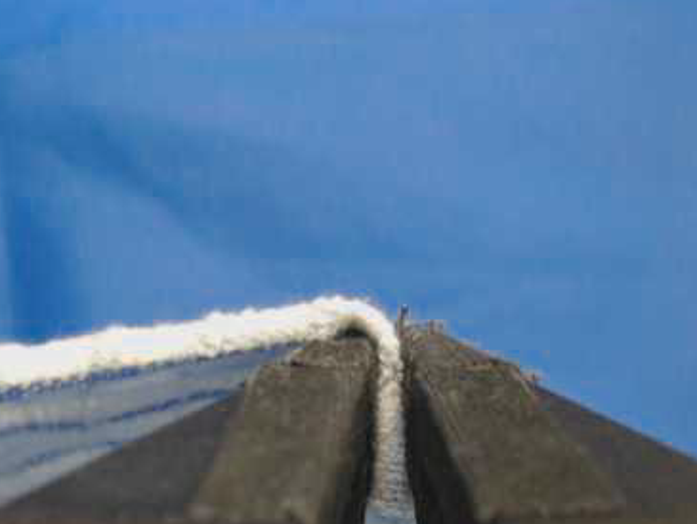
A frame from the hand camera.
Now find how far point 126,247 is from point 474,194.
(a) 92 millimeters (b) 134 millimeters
(a) 92 millimeters
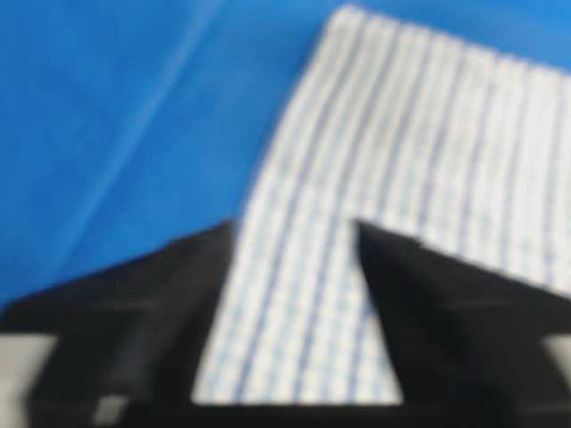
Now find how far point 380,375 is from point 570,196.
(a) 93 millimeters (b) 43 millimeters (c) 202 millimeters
(c) 202 millimeters
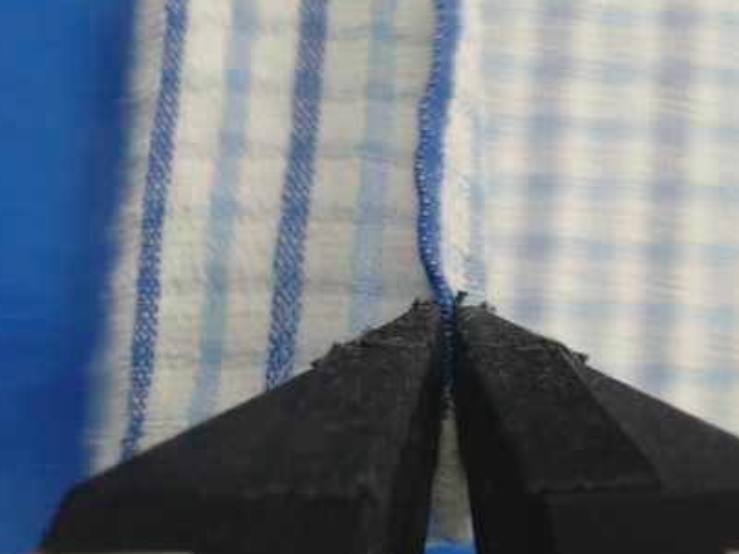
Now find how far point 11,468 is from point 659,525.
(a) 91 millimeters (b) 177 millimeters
(b) 177 millimeters
